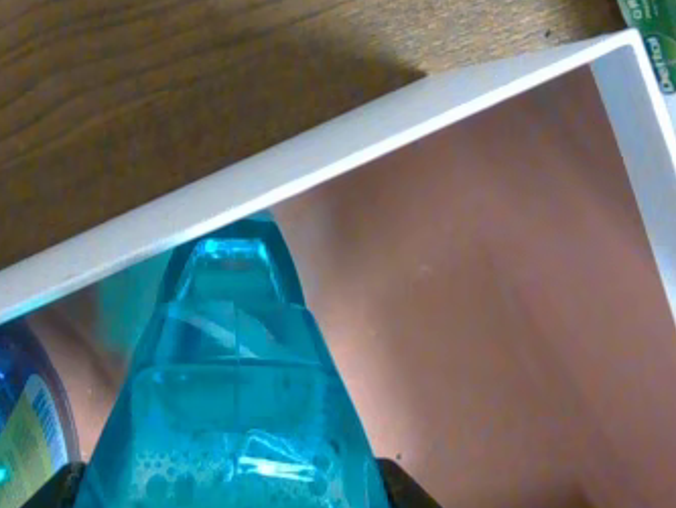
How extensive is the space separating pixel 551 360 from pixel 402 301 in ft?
0.152

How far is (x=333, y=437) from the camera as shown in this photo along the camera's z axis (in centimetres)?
7.6

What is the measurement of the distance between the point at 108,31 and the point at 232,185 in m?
0.076

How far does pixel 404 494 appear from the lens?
81 mm

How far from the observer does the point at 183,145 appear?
18.3 cm

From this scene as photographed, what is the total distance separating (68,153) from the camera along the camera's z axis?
178mm

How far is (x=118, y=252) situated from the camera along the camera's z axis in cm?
10.6

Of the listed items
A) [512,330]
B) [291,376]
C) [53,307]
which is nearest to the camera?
[291,376]

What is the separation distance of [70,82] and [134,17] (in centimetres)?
2.5

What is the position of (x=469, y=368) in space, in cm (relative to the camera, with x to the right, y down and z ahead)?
(3.9, 3.5, 20.9)

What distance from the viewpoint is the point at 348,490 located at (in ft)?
0.239

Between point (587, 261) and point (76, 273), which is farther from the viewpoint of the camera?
point (587, 261)

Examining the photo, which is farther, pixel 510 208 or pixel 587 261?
pixel 510 208

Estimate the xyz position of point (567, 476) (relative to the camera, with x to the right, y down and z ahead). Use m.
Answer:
(0.071, 0.070, 0.220)

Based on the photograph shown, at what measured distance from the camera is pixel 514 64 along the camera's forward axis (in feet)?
0.415

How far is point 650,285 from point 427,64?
0.091 meters

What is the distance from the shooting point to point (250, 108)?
18.4 centimetres

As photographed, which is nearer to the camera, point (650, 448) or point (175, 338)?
point (175, 338)

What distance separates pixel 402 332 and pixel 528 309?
0.120 ft

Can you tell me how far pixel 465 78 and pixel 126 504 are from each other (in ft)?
0.369

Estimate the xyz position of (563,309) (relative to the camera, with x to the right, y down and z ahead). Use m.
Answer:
(0.056, 0.014, 0.178)

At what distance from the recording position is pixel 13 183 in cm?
17.6

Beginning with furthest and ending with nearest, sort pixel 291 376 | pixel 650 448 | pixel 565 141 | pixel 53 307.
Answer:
pixel 53 307
pixel 650 448
pixel 565 141
pixel 291 376
